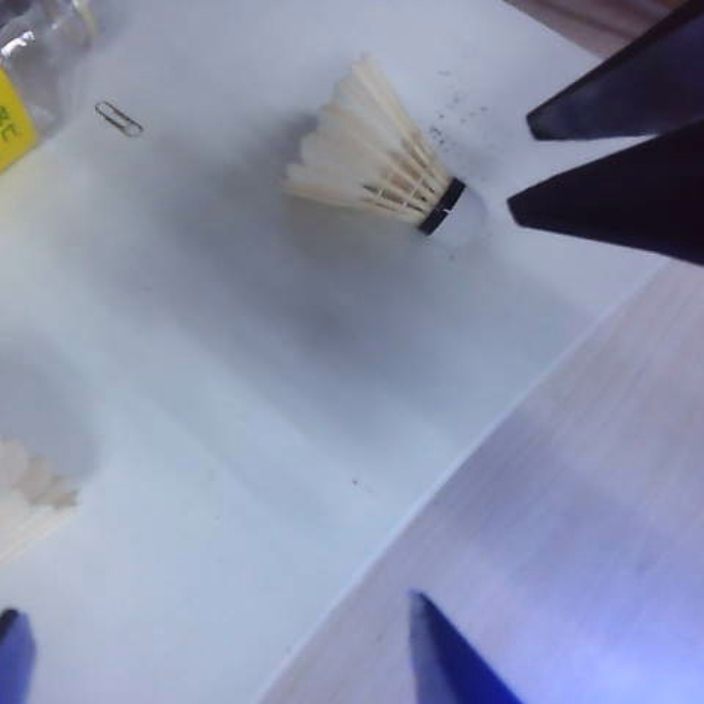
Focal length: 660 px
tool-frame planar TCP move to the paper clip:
7.8 cm to the left and 2.5 cm up
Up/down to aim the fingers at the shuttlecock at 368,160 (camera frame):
Up
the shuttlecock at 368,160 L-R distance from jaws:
4.2 cm to the right
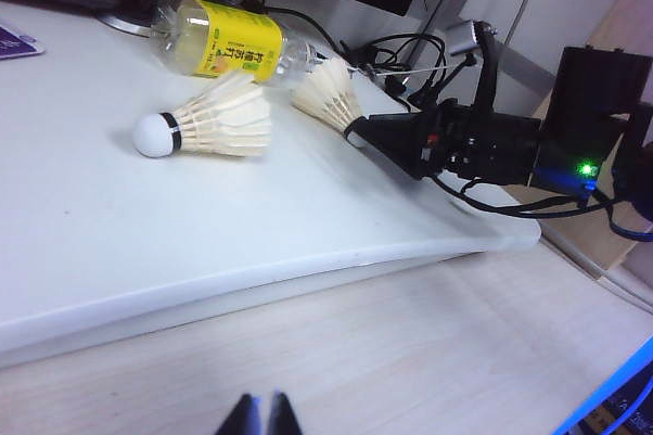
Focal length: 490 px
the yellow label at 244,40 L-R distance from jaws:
5.9 cm to the left
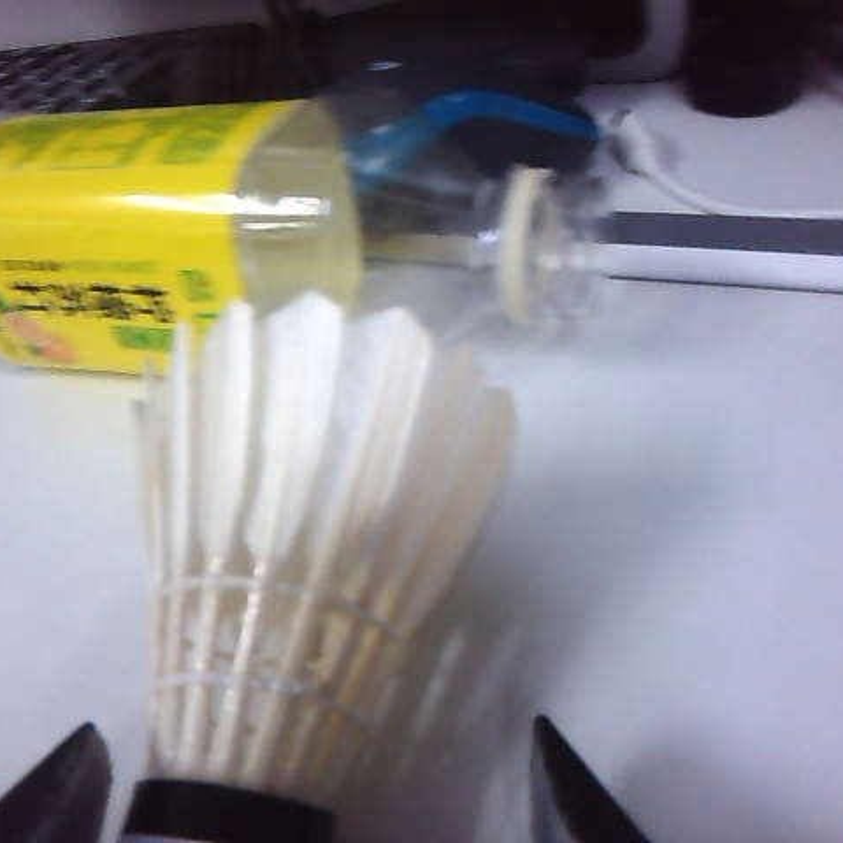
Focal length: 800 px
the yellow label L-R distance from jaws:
6.0 cm to the left
